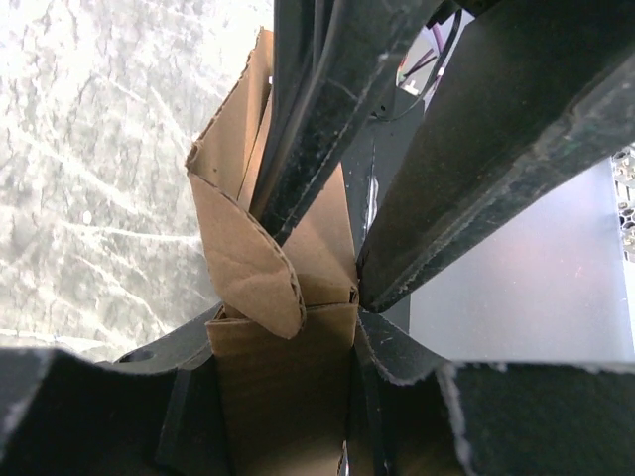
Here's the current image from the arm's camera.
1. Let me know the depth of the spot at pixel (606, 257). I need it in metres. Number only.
0.54
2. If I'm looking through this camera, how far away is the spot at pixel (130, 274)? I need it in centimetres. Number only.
28
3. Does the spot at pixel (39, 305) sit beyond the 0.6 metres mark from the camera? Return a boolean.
False
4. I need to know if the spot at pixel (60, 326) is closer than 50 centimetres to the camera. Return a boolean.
True
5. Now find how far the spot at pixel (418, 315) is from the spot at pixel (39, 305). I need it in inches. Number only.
12
